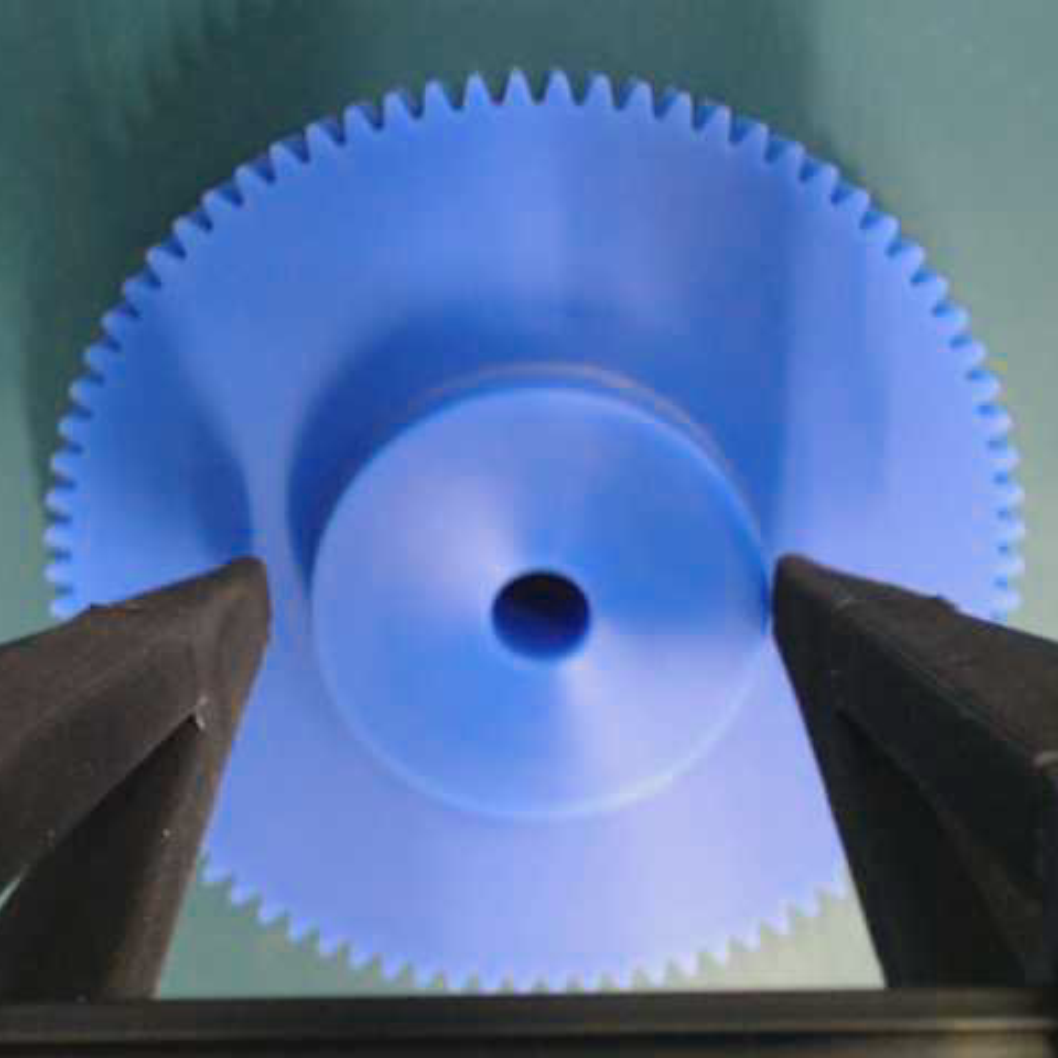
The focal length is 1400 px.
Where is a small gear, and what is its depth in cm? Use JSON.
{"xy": [541, 309], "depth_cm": 16.5}
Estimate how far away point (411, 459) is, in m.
0.163
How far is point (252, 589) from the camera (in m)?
0.159
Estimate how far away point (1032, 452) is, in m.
0.192
